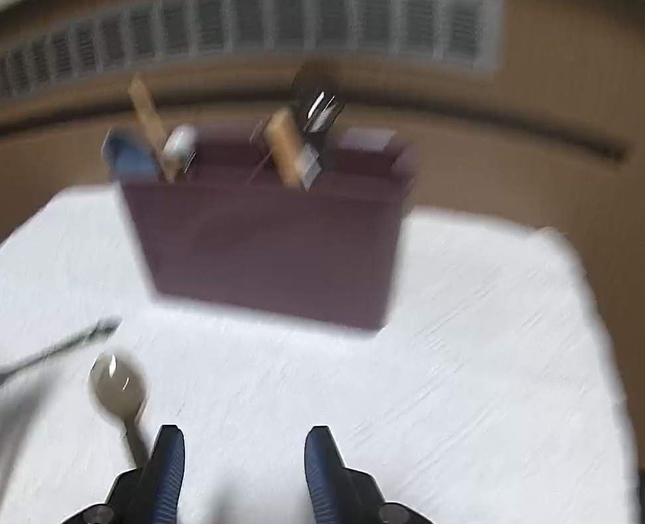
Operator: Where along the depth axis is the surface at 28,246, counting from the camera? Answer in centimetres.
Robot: 36cm
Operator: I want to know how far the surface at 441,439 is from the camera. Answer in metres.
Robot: 0.20m
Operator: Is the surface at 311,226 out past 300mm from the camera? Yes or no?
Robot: No
